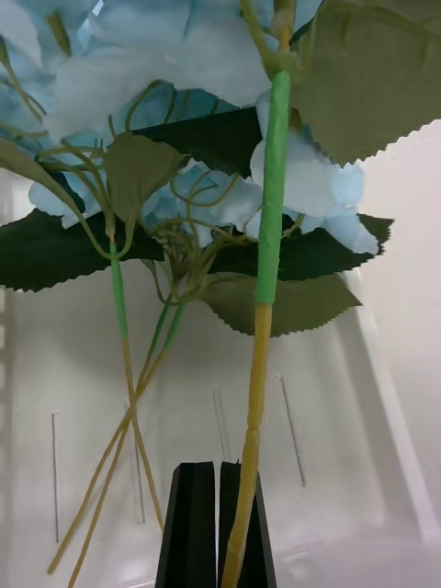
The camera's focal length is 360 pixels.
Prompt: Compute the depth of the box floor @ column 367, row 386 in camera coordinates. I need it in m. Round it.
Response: 0.26

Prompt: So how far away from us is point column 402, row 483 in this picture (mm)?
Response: 229

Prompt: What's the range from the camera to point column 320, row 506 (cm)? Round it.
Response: 24

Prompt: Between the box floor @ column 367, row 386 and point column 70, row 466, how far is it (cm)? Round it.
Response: 21

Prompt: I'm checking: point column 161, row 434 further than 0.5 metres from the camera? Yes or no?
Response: no

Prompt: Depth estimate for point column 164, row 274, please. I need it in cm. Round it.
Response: 28

